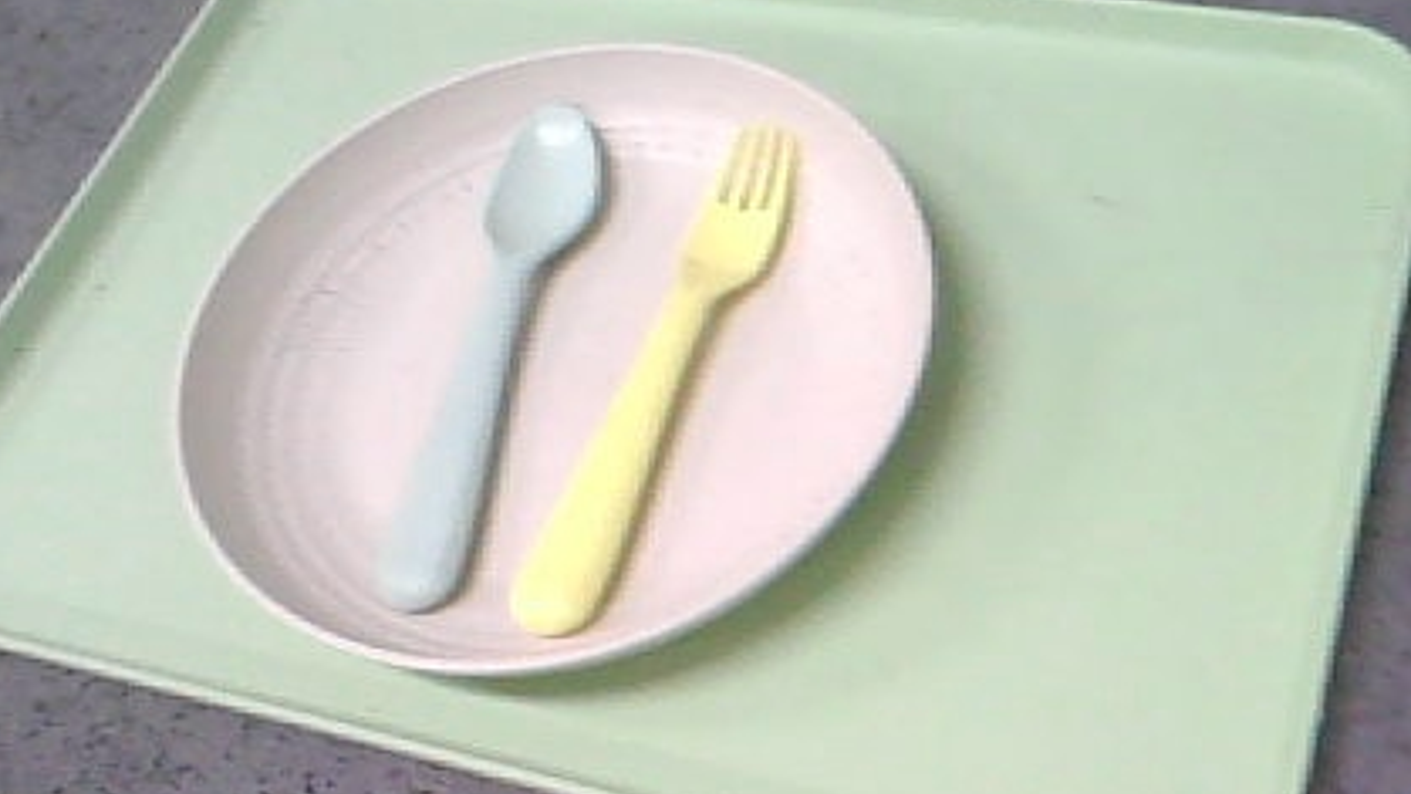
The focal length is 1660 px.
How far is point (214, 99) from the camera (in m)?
0.534
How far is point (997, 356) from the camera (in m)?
0.432
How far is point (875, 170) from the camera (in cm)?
44.8
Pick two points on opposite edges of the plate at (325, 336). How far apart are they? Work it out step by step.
True span ≈ 20.0 cm
Opposite edges: (206, 536), (907, 186)
Span in the image = √((907 - 206)² + (536 - 186)²) = 784 px
